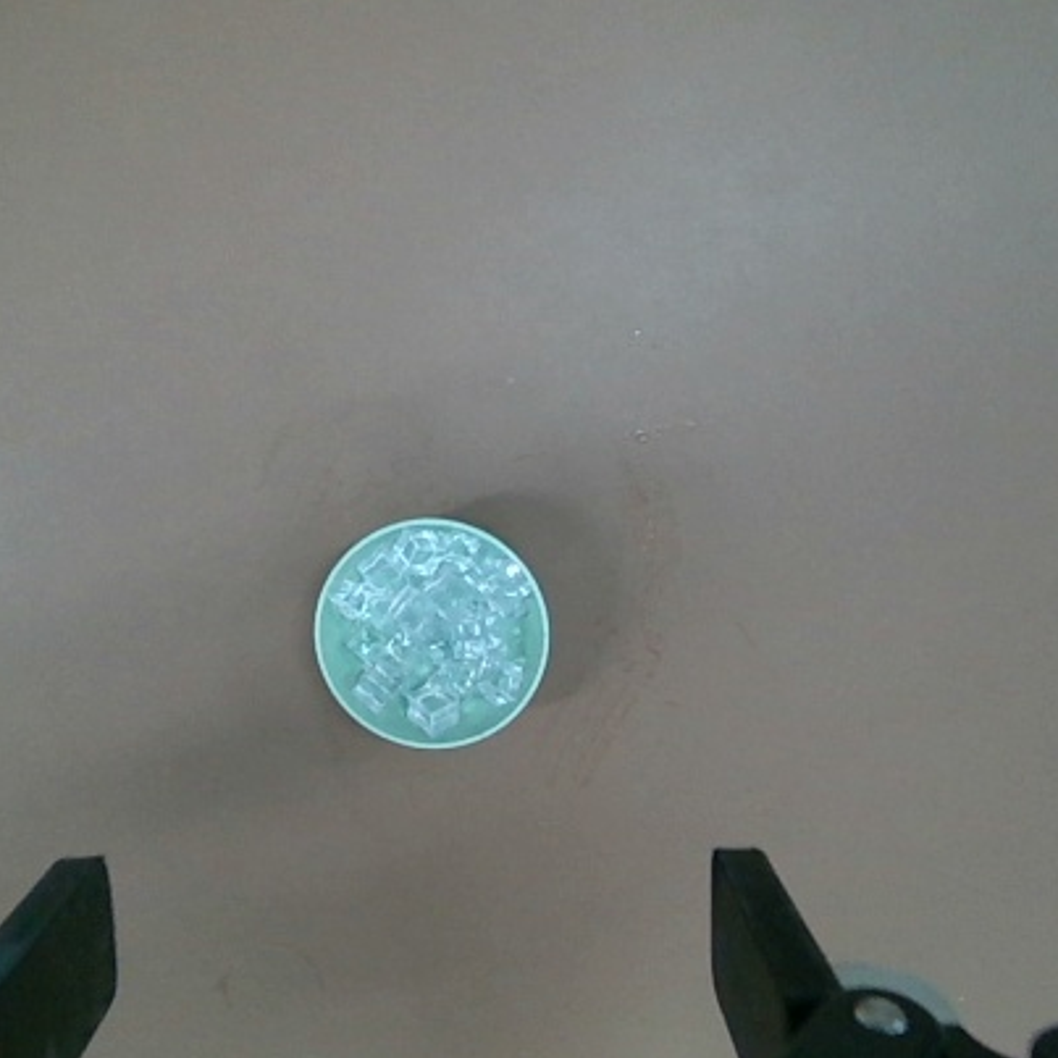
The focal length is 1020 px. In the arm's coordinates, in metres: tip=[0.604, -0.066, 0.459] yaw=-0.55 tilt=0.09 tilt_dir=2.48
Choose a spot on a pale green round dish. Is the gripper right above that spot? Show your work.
Pale green round dish: at (332, 628)
Where the gripper would land: (521, 518)
Gap right in the image ≈ -0.107 m
Gap up in the image ≈ -0.059 m
Image right, in the arm's axes = (cos(yaw), sin(yaw)) = (cos(-0.55), sin(-0.55)) = (0.853, -0.523)
Image up, in the arm's axes = (-sin(yaw), cos(yaw)) = (0.523, 0.853)
Move = gap right * image right + gap up * image up = -0.107 * (0.853, -0.523) + (-0.059) * (0.523, 0.853) = (-0.122, 0.006) m
Target = tip + move = (0.604, -0.066) + (-0.122, 0.006) = (0.482, -0.060) m
Length of the move = sqrt((-0.122)^2 + 0.006^2) = 0.122 m
Lined up (within 0.02 m)? 0.122 >= 0.02, so no
